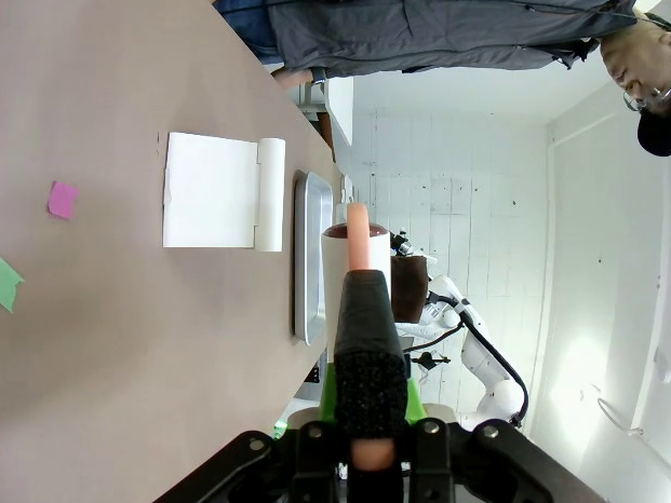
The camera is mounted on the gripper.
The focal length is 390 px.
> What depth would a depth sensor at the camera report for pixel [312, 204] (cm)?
90
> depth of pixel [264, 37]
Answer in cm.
63
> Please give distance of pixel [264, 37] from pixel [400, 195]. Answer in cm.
324
